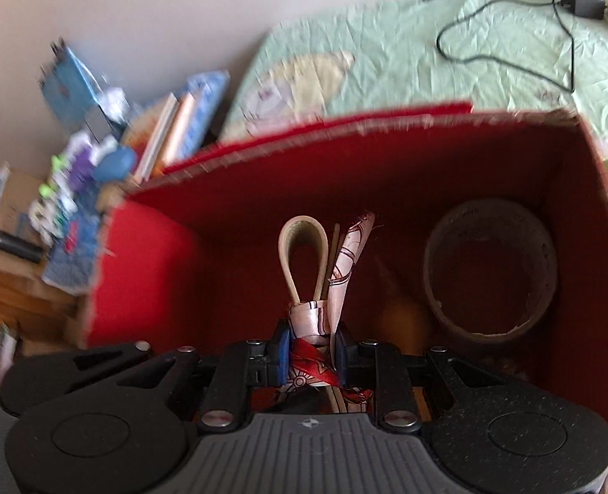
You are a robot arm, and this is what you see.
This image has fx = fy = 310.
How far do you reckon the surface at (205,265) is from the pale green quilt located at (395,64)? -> 27.4 cm.
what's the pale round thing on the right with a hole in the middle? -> It looks like a roll of tape.
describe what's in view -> A black gripper holds a looped, patterned strip over an open red box with a ring-shaped roll inside, with a pale green quilt and some clutter behind.
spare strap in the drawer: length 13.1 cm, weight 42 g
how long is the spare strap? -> 13.1 cm
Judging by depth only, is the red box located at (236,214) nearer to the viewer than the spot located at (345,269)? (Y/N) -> N.
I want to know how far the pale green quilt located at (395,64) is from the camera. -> 27.8 cm.
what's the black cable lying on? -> a pale green quilt
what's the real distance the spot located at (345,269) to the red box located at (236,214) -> 10.8 cm.
